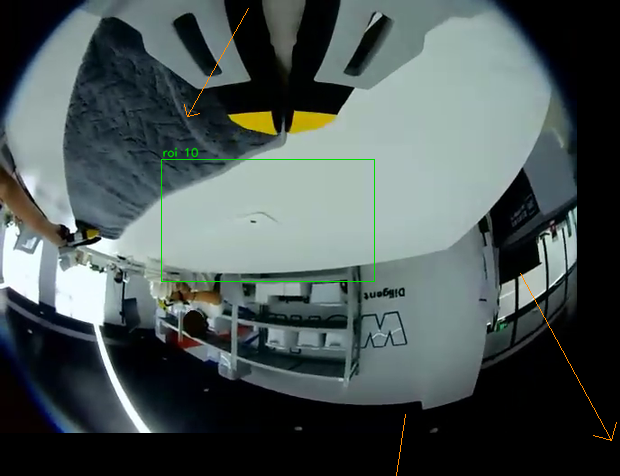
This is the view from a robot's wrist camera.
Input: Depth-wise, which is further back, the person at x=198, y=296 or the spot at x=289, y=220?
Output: the person at x=198, y=296
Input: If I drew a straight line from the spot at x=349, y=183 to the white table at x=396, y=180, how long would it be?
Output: 0.058 m
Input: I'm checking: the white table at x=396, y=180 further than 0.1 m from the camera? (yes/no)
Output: yes
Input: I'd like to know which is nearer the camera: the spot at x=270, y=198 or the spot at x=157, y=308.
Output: the spot at x=270, y=198
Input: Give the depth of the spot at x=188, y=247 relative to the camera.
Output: 0.526 m
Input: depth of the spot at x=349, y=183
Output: 0.203 m
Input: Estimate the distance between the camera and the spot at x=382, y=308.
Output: 1.921 m
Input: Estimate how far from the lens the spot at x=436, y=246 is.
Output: 0.506 m
